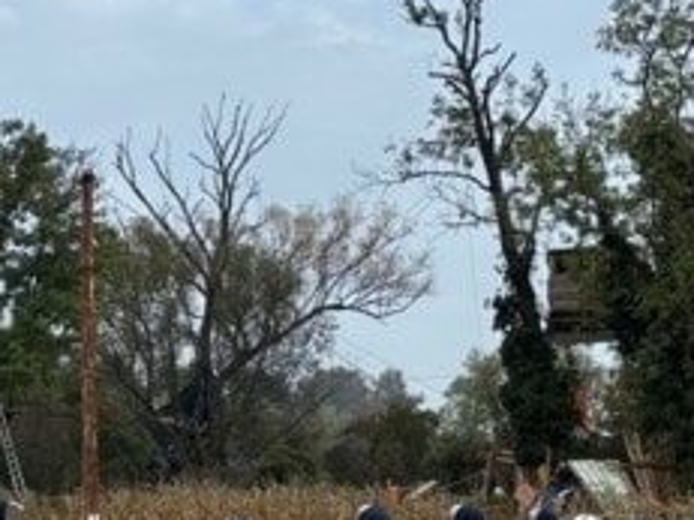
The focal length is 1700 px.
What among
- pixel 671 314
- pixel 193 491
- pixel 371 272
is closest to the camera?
pixel 193 491

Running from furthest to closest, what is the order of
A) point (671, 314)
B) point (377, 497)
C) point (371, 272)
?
1. point (371, 272)
2. point (671, 314)
3. point (377, 497)

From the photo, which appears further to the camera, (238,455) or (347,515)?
(238,455)

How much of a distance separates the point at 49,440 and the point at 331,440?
13171 mm

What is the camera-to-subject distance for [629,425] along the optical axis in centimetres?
3898

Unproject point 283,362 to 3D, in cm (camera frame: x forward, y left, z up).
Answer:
(6176, 230, -372)

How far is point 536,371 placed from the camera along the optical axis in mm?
41671

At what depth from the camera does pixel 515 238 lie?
41.0 metres

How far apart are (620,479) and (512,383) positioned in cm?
570

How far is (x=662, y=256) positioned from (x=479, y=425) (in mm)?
38517

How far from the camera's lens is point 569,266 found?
40.0m

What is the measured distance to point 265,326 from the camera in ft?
193

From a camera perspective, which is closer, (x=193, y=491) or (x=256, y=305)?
(x=193, y=491)

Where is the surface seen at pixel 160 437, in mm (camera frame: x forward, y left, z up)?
(57752, 6352, -6041)

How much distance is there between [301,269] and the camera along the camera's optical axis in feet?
194

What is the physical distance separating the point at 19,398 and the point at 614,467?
74.3 ft

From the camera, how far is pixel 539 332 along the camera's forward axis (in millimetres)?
41792

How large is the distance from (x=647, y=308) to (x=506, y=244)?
4.78 meters

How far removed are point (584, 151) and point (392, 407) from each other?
950 inches

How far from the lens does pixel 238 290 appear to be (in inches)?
2305

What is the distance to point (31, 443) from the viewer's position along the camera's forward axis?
5822 centimetres

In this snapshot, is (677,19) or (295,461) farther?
(295,461)

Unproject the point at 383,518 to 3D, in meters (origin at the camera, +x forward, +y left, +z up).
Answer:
(13.45, -0.28, -2.04)
